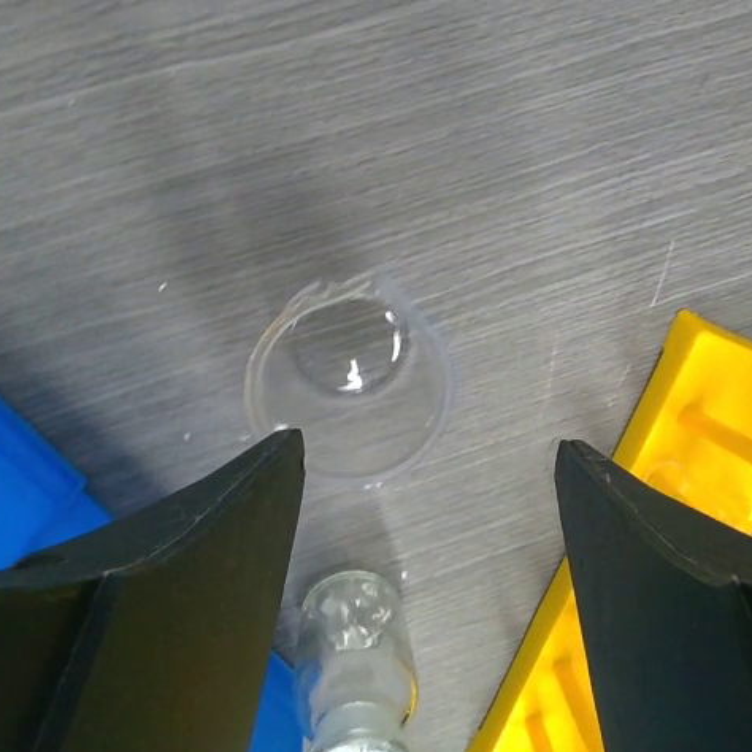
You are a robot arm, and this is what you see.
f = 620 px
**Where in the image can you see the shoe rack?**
No shoe rack in this image

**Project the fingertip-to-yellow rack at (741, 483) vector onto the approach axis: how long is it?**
5.5 cm

